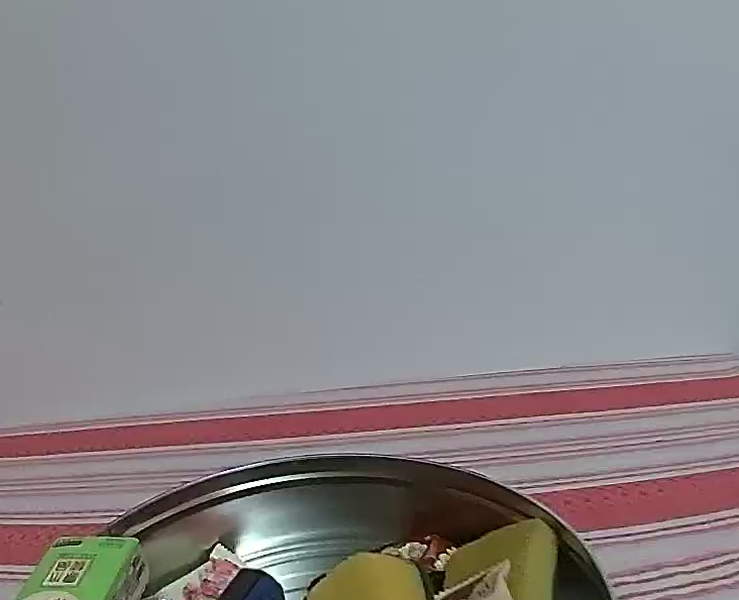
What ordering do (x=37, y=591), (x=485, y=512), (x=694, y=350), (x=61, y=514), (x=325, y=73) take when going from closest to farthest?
(x=37, y=591)
(x=485, y=512)
(x=61, y=514)
(x=325, y=73)
(x=694, y=350)

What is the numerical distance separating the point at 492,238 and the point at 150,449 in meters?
0.35

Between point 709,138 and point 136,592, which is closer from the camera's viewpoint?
point 136,592

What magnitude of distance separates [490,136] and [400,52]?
0.11m

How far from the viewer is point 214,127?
509 mm

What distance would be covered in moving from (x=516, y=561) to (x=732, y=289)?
48.3 centimetres

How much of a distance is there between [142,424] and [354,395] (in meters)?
0.21

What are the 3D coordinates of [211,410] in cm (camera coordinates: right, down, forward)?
(-15.4, 10.0, 58.0)

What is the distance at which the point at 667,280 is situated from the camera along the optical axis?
56.6 cm

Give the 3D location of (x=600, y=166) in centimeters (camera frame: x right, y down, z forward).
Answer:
(20.2, -12.6, 53.2)

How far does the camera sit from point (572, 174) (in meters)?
0.53

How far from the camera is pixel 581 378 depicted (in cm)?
57.2

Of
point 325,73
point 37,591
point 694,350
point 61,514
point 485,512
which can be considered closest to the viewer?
point 37,591

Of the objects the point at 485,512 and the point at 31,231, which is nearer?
the point at 485,512

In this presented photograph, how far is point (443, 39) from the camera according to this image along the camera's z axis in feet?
1.63

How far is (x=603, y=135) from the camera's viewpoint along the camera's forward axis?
1.721ft

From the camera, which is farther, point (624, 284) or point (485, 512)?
point (624, 284)

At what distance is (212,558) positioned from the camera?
300mm

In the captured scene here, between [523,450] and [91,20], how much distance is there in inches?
20.41

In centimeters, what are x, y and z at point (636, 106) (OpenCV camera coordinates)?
(23.2, -18.6, 51.8)

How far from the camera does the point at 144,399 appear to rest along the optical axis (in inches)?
22.62

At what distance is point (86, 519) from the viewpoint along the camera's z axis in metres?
0.41

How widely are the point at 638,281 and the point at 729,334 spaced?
0.13m
